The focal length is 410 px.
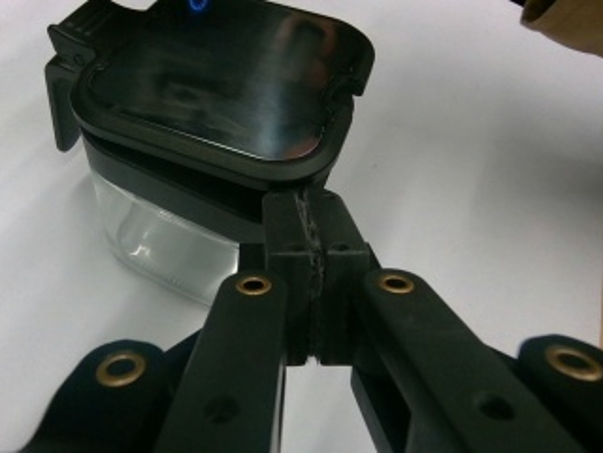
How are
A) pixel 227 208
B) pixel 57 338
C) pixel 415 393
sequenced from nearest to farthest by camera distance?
pixel 415 393 < pixel 227 208 < pixel 57 338

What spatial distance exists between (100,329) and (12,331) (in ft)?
0.107

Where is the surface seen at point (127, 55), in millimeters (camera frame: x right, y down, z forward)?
(-52, -51, 117)

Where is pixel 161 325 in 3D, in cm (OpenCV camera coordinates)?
(-5.9, 4.2, 16.8)

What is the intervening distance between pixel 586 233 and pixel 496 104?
110mm

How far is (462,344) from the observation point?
6.3 cm

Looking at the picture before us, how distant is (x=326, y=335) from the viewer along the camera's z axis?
0.086 metres

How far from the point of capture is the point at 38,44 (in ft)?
0.725

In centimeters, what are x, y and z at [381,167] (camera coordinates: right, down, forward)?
(4.7, -3.6, 24.9)

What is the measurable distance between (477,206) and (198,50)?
19.6cm

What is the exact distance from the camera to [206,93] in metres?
0.114

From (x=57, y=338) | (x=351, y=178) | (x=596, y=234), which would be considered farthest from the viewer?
(x=596, y=234)

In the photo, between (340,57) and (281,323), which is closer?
(281,323)

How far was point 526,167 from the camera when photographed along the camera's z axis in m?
0.287

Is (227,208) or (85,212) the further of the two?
(85,212)

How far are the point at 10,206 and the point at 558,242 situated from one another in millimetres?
300

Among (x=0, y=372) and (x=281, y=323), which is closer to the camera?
(x=281, y=323)

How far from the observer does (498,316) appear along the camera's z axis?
220 millimetres

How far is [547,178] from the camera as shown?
28.8cm

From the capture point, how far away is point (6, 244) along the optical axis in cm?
16.4

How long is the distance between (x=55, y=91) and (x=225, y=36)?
67 mm

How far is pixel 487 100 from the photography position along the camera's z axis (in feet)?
1.030

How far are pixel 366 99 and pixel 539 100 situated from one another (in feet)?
0.507
